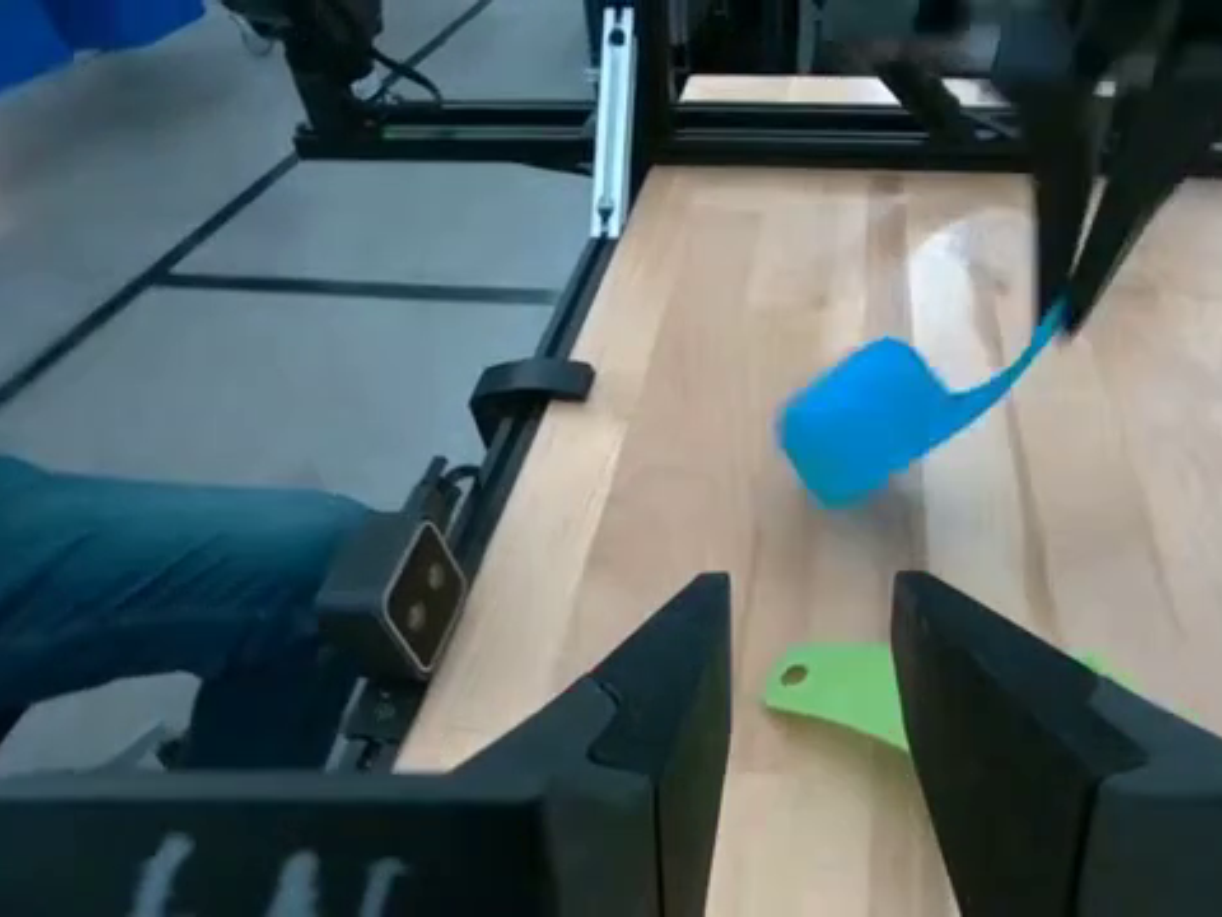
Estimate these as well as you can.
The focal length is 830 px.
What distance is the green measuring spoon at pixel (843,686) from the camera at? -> 27.6 cm.
